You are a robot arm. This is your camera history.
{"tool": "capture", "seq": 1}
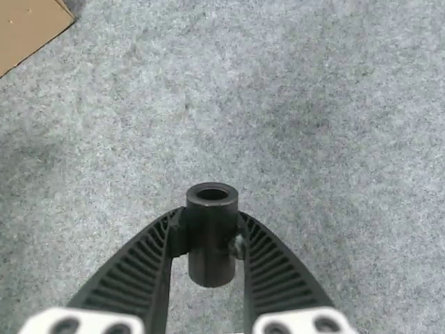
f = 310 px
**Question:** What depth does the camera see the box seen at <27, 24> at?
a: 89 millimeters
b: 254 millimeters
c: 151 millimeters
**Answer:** b

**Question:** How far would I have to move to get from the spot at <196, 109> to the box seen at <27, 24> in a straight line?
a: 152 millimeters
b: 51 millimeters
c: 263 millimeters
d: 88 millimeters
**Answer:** a

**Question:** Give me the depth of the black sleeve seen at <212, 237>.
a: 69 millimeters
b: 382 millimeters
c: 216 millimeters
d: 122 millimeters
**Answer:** d

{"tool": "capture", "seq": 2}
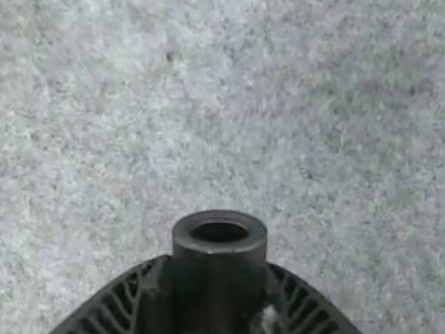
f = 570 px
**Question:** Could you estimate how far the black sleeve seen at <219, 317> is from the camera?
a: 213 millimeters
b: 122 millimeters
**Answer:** b

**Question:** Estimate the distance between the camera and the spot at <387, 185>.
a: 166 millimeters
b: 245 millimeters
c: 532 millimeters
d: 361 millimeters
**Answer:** b

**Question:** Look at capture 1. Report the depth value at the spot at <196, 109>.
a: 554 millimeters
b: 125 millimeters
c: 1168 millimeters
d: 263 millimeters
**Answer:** d

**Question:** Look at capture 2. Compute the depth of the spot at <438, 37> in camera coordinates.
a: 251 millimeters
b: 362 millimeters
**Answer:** a

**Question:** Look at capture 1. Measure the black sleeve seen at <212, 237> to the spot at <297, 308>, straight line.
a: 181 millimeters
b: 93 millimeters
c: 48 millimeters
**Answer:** c

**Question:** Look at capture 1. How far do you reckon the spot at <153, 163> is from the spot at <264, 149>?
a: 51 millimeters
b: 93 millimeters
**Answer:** b

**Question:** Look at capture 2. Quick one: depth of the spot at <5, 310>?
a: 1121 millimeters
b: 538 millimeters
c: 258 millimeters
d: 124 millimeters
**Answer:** c

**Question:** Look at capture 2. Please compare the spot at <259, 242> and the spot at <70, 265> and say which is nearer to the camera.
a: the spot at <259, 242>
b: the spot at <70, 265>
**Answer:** a

